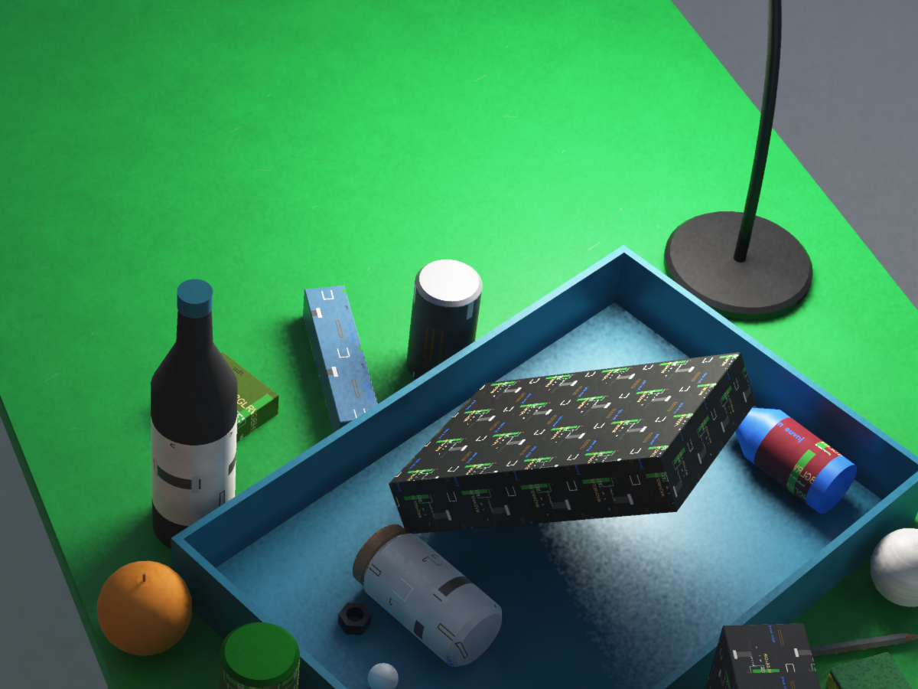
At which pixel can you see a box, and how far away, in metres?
(337, 354), 2.198 metres

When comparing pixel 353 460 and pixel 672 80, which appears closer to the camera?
pixel 353 460

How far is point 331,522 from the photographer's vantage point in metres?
2.093

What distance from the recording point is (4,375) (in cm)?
219.1

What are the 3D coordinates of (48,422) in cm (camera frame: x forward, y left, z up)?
(215.3, 39.7, -7.6)

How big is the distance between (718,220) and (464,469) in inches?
22.90

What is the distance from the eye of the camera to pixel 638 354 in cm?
228.6

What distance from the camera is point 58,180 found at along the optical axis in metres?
2.398

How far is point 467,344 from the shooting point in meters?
2.195

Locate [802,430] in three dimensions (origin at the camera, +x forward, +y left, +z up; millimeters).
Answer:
(2154, -333, -83)

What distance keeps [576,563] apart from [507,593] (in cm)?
7.7

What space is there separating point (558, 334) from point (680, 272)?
16.4 cm

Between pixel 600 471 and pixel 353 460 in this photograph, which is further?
pixel 353 460

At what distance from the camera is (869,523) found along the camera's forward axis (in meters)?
2.063

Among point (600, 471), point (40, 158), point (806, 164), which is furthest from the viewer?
point (806, 164)

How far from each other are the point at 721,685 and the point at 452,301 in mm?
497

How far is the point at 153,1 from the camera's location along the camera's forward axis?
263.3 cm

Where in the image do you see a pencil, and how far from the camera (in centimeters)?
[862,644], 203.9 centimeters

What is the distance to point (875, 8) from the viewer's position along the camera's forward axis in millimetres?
4331
